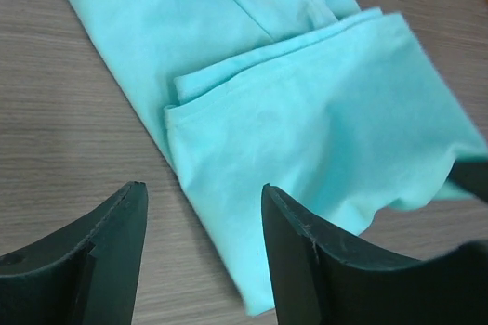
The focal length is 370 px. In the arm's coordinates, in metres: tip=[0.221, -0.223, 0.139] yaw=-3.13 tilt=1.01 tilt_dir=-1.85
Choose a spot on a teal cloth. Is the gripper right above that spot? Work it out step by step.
Teal cloth: pixel (230, 32)
Where the gripper would land: (133, 187)
Gap right in the image ≈ 0.071 m
Gap up in the image ≈ 0.120 m
Image right, in the arm's axes = (cos(yaw), sin(yaw)) = (cos(-3.13), sin(-3.13)) = (-1.000, -0.012)
Image up, in the arm's axes = (-sin(yaw), cos(yaw)) = (0.012, -1.000)
Move = gap right × image right + gap up × image up = 0.071 × (-1.000, -0.012) + 0.120 × (0.012, -1.000) = (-0.070, -0.121) m
Target = tip + move = (0.221, -0.223) + (-0.070, -0.121) = (0.151, -0.344) m
Distance to move = √((-0.070)² + (-0.121)²) = 0.140 m
Lined up (within 0.02 m)? 0.140 ≥ 0.02, so no
